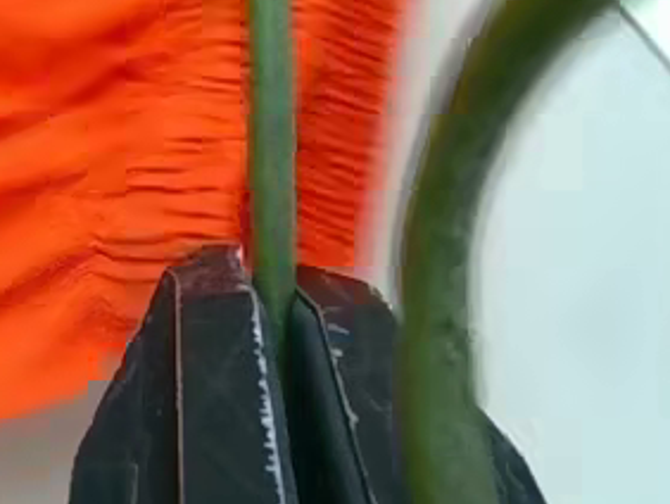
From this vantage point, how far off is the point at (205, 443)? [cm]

around 6.2 centimeters

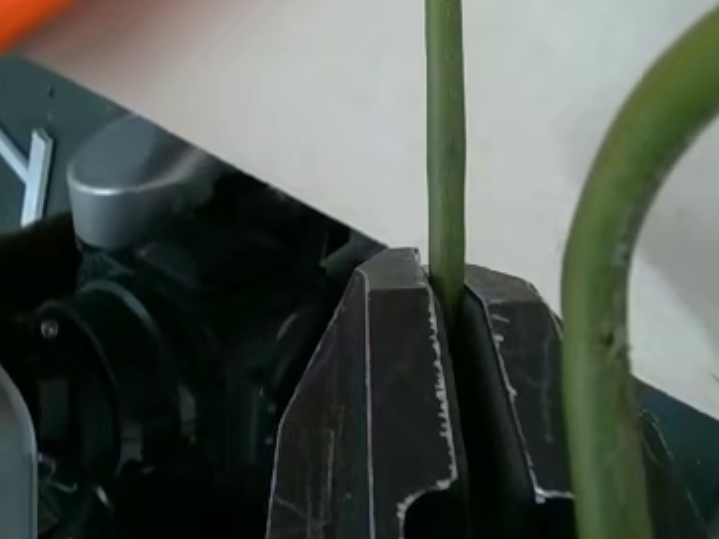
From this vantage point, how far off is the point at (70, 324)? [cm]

around 31.3 centimeters

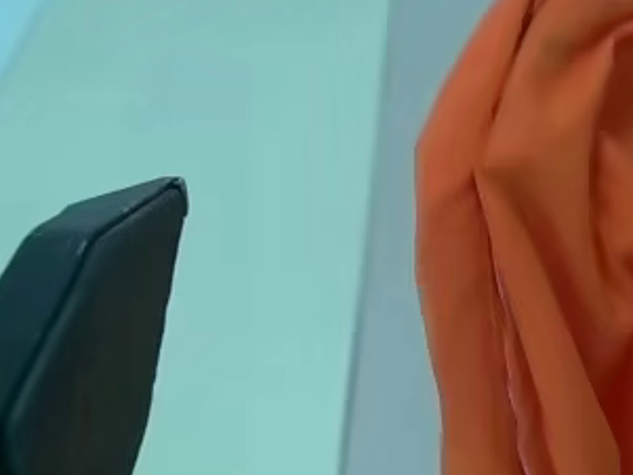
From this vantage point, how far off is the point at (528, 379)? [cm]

around 17.9 centimeters

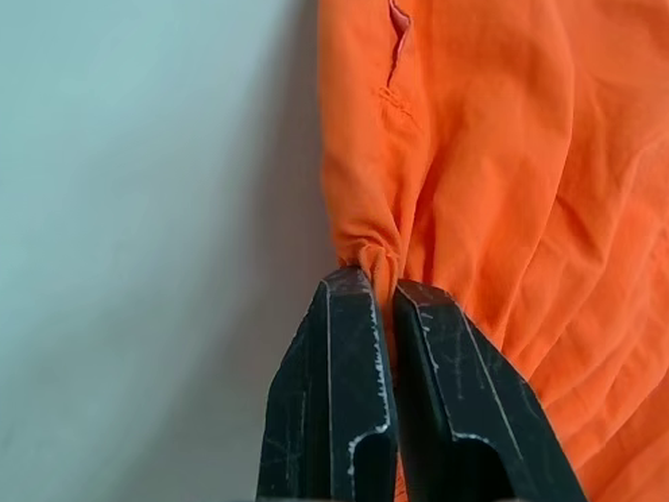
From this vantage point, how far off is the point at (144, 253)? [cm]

around 12.7 centimeters

